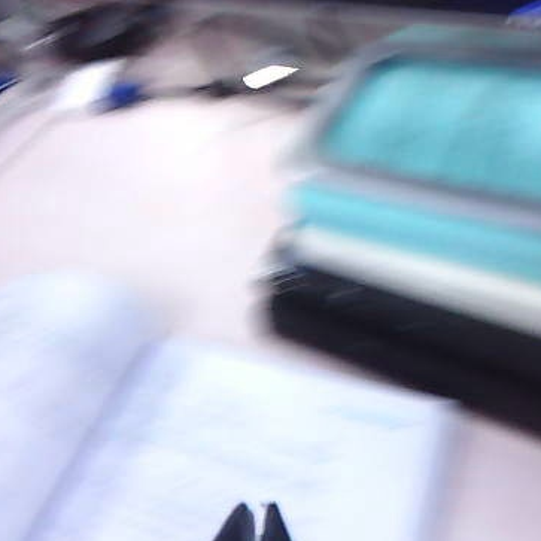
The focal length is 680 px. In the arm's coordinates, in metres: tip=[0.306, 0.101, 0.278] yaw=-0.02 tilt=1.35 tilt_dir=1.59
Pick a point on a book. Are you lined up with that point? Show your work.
Book: at (215, 474)
Spot straight below the gripper: below the picture
Gap right in the picture ≈ -0.094 m
Gap up in the picture ≈ 0.131 m
Picture right, in the arm's axes = (cos(yaw), sin(yaw)) = (cos(-0.02), sin(-0.02)) = (1.000, -0.020)
Picture up, in the arm's axes = (-sin(yaw), cos(yaw)) = (0.020, 1.000)
Move = gap right × picture right + gap up × picture up = -0.094 × (1.000, -0.020) + 0.131 × (0.020, 1.000) = (-0.091, 0.133) m
New position = tip + move = (0.306, 0.101) + (-0.091, 0.133) = (0.215, 0.234) m
Distance to move = √((-0.091)² + 0.133²) = 0.161 m
Lined up (within 0.02 m)? 0.161 ≥ 0.02, so no
